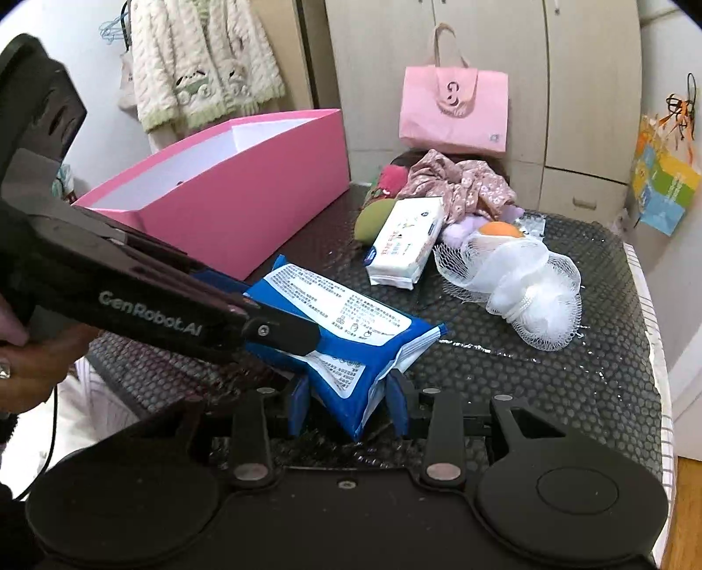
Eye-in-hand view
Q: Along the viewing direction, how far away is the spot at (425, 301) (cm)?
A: 24.1 centimeters from the camera.
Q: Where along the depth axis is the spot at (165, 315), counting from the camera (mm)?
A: Close to 89 millimeters.
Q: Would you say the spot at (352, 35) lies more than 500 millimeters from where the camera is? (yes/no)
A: yes
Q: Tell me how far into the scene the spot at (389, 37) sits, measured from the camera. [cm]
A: It's 76.4 centimeters away.
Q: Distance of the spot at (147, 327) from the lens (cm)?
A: 8.6 centimeters.
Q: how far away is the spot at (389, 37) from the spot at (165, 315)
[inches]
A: Estimated: 43.0 inches.
